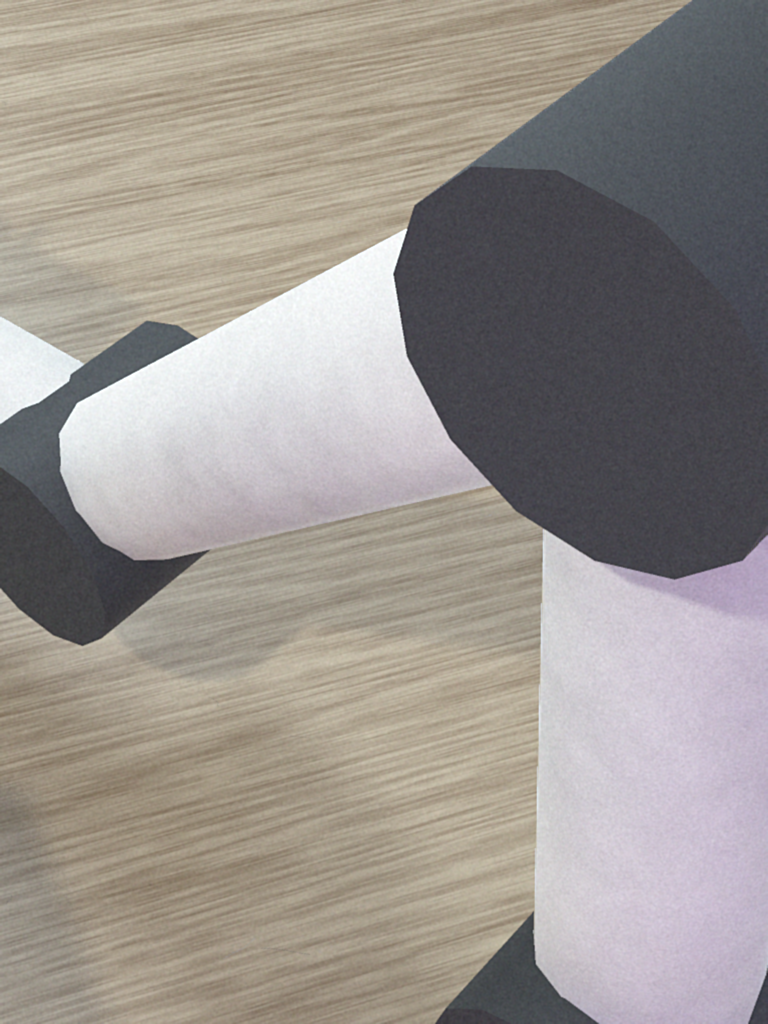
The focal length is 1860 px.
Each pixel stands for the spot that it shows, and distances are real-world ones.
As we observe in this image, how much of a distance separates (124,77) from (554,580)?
2.084ft

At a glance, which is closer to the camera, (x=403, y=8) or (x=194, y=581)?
(x=194, y=581)

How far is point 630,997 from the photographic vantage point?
42.1 centimetres

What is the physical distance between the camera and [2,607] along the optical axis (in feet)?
2.280

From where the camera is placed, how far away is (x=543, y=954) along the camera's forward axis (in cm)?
44.1

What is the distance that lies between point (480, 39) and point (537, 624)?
0.380 metres

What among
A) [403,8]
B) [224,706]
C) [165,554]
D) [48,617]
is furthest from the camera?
[403,8]

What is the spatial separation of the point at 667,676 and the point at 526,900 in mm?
293

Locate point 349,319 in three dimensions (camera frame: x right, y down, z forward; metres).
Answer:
(-0.007, -0.039, 0.373)

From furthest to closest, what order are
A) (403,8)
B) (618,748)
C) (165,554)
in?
(403,8) → (165,554) → (618,748)

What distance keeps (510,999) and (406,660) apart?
0.814 ft

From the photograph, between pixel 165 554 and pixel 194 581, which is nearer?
pixel 165 554

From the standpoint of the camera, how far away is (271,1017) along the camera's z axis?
58.7 cm

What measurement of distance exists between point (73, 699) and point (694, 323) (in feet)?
1.460

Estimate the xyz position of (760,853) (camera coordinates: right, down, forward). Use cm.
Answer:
(7.9, 7.1, 38.9)

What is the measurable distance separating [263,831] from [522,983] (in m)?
0.201

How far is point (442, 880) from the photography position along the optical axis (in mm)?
621

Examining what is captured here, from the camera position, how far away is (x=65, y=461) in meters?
0.556

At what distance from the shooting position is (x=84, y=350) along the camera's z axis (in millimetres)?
789

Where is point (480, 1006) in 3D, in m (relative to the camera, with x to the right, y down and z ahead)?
(0.023, 0.118, 0.445)

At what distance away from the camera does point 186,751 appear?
2.144 ft

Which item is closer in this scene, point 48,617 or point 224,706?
point 48,617

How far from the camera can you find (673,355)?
0.268 m
